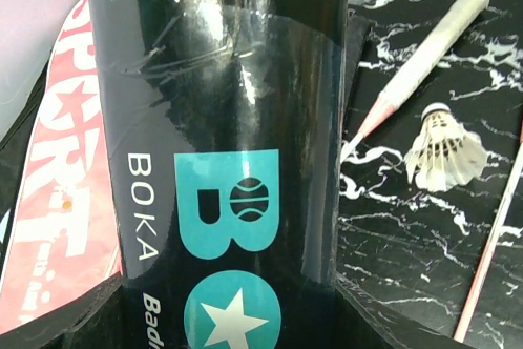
Q: In 'the shuttlecock is ___ the camera than the dark BOKA tube', which phrase, closer to or farther from, would make the sentence wrong?
A: Closer to.
Q: Of the two ends of the x-interval covering the shuttlecock and the dark BOKA tube, which, left or right, is set by the dark BOKA tube?
A: Left.
Q: Does `assert z(the shuttlecock) >= z(the dark BOKA tube)` pass, with z the distance along the camera's optical axis?
A: Yes.
Q: Which vertical line of a 3x3 composition grid lies farther from the shuttlecock: right or left?
A: Left.
